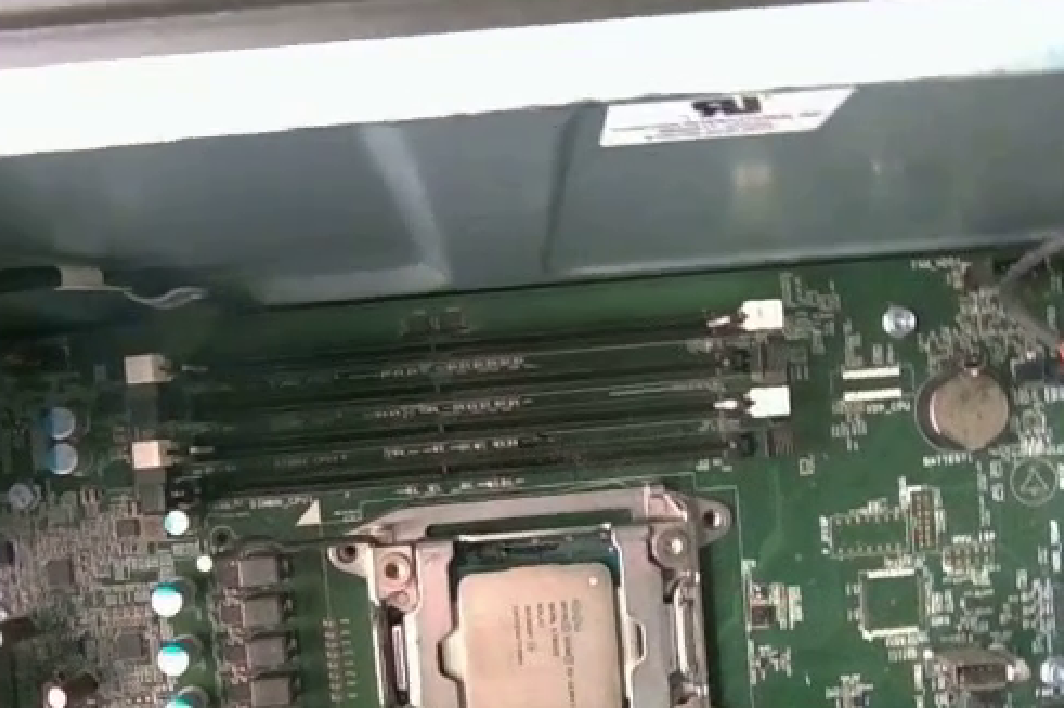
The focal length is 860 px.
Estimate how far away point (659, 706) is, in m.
0.218
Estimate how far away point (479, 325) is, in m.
0.221
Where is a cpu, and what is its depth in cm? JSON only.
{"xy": [547, 646], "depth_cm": 21.6}
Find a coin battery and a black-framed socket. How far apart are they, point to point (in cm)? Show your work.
Coin battery: at (958, 408), depth ≈ 21.7 cm
Black-framed socket: at (384, 663), depth ≈ 21.7 cm
Difference across the image ≈ 16.0 cm
Depth difference = 21.7 - 21.7 = 0.0 cm
Total distance = √(difference across the image² + depth difference²) = √(16.0² + 0.0²) = 16.0 cm
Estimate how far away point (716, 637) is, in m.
0.225
